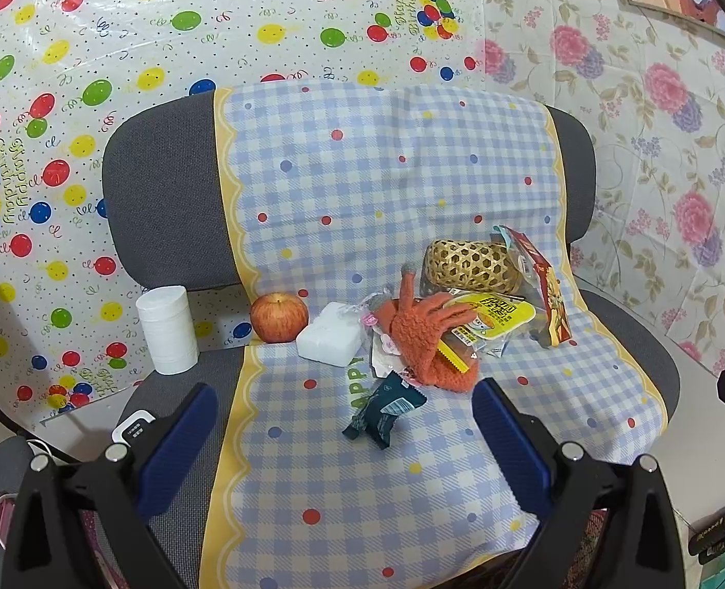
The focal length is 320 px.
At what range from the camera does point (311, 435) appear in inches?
12.06

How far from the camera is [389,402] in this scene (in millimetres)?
288

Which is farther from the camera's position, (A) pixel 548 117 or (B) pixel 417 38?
(B) pixel 417 38

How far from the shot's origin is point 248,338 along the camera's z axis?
67.5 cm

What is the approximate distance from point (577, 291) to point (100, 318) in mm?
920

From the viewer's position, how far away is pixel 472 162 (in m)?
0.45

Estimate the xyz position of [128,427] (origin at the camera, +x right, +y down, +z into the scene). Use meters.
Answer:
(-0.258, 0.149, 0.260)

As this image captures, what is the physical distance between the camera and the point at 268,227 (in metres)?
0.40

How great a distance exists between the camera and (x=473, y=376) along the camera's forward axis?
13.03 inches

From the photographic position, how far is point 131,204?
335 millimetres

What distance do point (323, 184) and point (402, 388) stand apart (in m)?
0.27

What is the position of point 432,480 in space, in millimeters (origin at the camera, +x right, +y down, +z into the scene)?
(67, 171, 253)

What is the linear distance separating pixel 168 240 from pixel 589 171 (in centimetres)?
75.7

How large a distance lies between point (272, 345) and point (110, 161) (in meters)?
0.36

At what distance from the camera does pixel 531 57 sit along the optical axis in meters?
0.55

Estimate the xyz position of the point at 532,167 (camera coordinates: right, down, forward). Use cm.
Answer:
(30.3, -22.5, 47.3)

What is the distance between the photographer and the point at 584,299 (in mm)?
511

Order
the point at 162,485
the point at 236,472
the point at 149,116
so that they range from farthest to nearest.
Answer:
the point at 149,116
the point at 236,472
the point at 162,485

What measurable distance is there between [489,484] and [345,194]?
0.38m

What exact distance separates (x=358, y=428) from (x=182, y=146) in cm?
40.8

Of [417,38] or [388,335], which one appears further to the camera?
[417,38]

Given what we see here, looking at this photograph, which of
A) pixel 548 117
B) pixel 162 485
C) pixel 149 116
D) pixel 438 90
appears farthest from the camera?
pixel 548 117

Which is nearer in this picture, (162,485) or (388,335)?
(162,485)
